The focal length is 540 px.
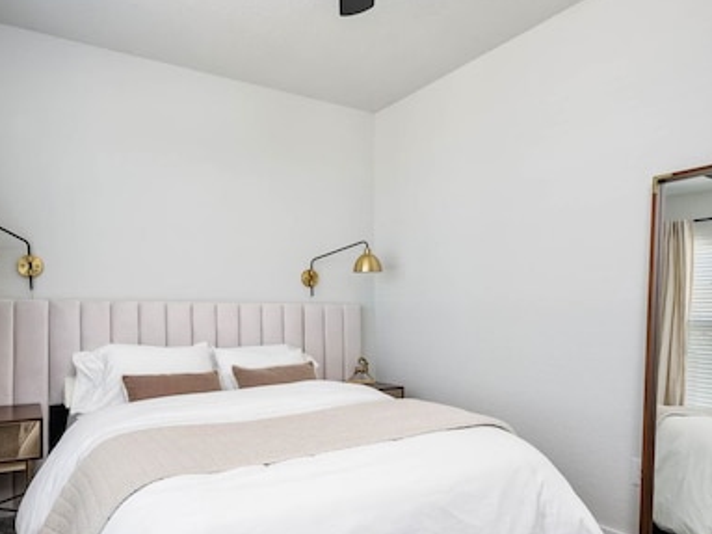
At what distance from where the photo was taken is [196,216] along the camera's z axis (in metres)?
3.62

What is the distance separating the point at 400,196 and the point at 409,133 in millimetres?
471

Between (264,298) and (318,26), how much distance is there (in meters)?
1.79

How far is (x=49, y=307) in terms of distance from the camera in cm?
293

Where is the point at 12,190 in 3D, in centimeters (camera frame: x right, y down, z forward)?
(-199, -43, 300)

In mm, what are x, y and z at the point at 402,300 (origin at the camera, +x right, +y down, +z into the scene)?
(343, 272, 4140)

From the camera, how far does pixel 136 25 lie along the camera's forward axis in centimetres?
310

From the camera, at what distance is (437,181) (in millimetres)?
3912

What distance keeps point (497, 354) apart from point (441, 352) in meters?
0.48

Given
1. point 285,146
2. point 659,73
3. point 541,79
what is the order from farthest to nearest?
point 285,146, point 541,79, point 659,73

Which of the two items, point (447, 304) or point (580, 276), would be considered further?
point (447, 304)

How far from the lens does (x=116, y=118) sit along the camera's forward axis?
3375mm

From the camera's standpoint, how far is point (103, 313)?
311cm

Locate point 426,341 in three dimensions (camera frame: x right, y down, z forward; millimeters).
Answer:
(499, 552, 3894)

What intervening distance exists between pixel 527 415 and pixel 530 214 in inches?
46.3

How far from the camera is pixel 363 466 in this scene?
68.8 inches

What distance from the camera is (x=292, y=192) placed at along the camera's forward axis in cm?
408

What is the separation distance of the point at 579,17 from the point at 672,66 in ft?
2.05

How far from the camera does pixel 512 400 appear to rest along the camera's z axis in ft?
10.7

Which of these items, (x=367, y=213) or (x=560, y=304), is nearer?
(x=560, y=304)

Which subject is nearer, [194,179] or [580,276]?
[580,276]

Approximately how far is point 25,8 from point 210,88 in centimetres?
117

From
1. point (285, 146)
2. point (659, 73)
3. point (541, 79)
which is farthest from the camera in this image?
point (285, 146)
